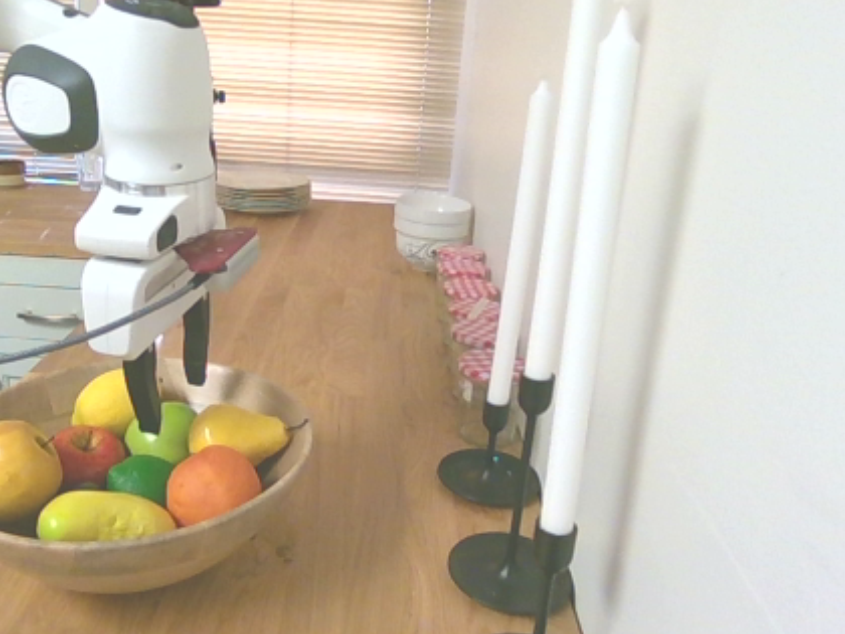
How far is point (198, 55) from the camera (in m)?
0.58
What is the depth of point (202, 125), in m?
0.60
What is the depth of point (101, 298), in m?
0.58
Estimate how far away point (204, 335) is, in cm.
74.4
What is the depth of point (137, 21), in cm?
55.9
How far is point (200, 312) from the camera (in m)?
0.73
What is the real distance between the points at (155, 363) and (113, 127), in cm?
19.4
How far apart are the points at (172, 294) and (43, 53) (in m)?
0.21
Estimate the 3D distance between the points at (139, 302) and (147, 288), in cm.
1.9
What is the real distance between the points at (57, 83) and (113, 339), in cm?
19.4
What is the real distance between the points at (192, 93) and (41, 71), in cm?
11.5
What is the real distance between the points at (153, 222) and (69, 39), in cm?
15.5
